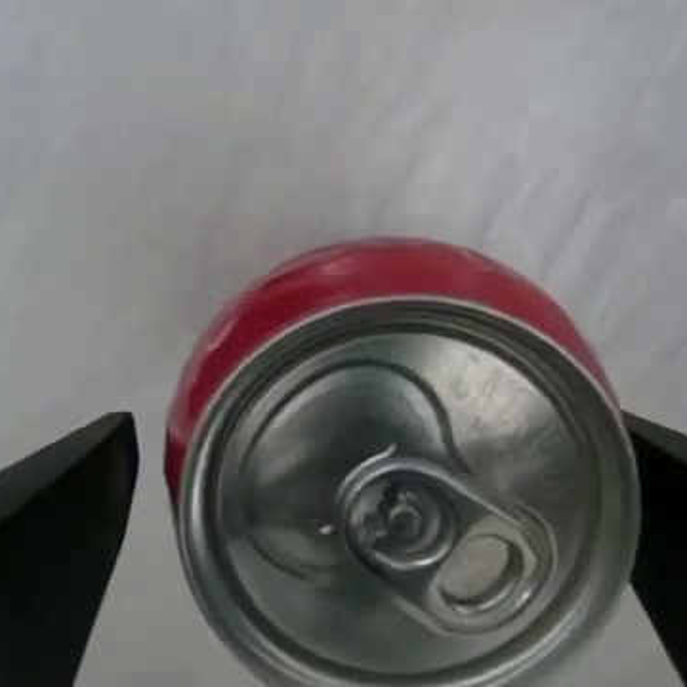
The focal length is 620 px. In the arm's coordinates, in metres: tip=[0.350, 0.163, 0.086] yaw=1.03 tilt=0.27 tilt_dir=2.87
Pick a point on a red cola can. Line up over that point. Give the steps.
Red cola can: pixel (399, 460)
Going straight down, the gripper lands at: (352, 447)
Gap right in the picture ~ 0.005 m
Gap up in the picture ~ 0.007 m (measured in the arm's xy plane; from this camera angle, the point appears below the landing spot)
Picture right, in the arm's axes = (cos(yaw), sin(yaw)) = (cos(1.03), sin(1.03)) = (0.515, 0.857)
Picture up, in the arm's axes = (-sin(yaw), cos(yaw)) = (-0.857, 0.515)
Move = gap right * picture right + gap up * picture up = 0.005 * (0.515, 0.857) + 0.007 * (-0.857, 0.515) = (-0.003, 0.008) m
Target = tip + move = (0.350, 0.163) + (-0.003, 0.008) = (0.347, 0.171) m
Distance to move = sqrt((-0.003)**2 + 0.008**2) = 0.009 m
Lined up to begin with (within 0.02 m)? 0.009 < 0.02, so yes
